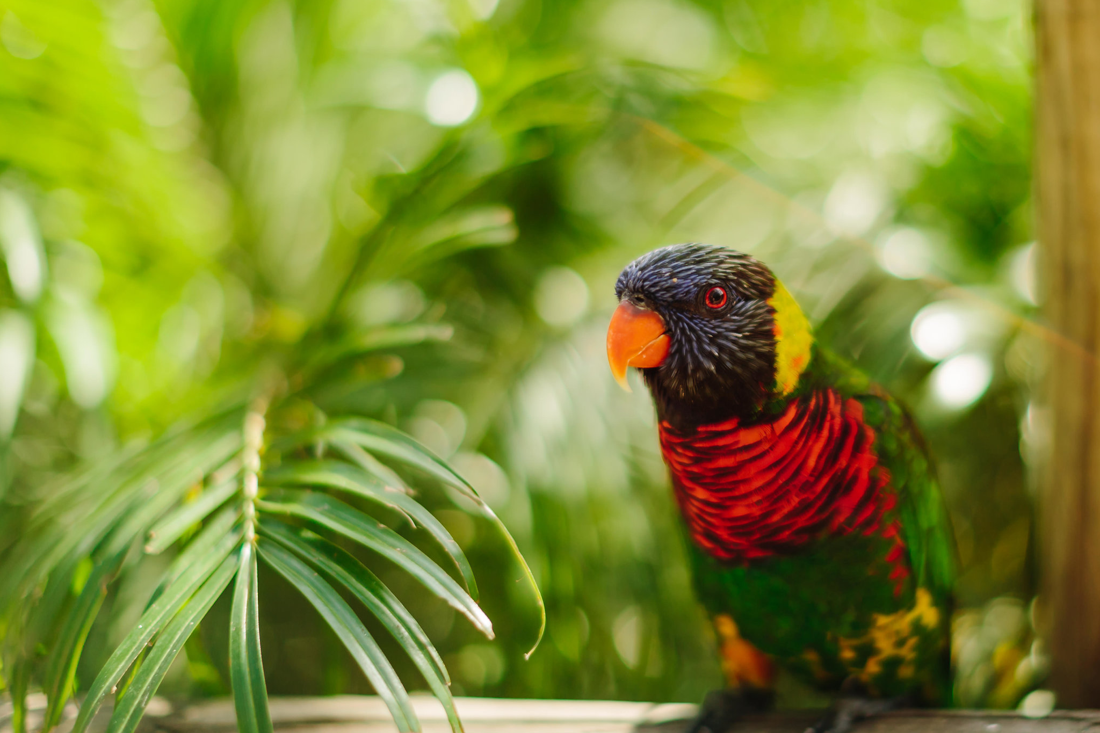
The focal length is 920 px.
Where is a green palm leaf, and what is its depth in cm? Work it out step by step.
Location: (377, 542)
Edge pixels: (275, 491), (490, 622)
Apparent size = sqrt((490 - 275)^2 + (622 - 491)^2) = 252 px
Real size ≈ 6.9 cm
Depth = focal length * real size / apparent size = 920 * 6.9 / 252 = 25.2 cm
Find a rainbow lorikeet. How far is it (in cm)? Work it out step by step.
Location: (789, 494)
Edge pixels: (681, 245), (878, 712)
Apparent size = sqrt((878 - 681)^2 + (712 - 245)^2) = 507 px
Real size ≈ 16.7 cm
Depth = focal length * real size / apparent size = 920 * 16.7 / 507 = 30.3 cm
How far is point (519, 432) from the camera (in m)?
0.392
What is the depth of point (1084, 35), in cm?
32.8
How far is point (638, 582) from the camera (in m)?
0.393
